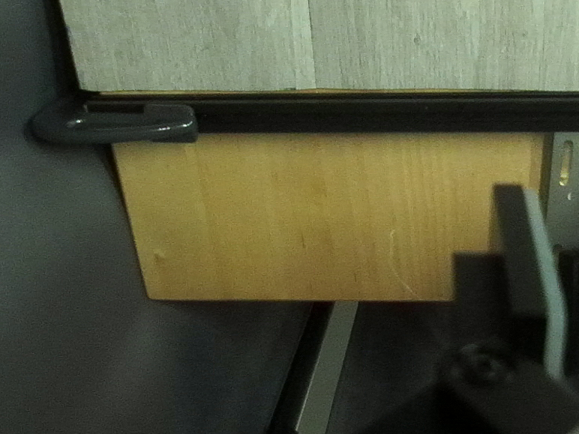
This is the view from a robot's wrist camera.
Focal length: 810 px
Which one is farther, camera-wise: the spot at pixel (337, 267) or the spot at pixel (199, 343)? spot at pixel (199, 343)
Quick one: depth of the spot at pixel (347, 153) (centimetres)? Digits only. 52.2
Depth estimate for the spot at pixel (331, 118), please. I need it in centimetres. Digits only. 50.0
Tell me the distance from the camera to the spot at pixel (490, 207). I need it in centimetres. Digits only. 51.7
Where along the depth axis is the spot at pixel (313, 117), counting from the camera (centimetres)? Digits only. 50.2
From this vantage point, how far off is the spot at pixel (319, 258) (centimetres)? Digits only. 56.1
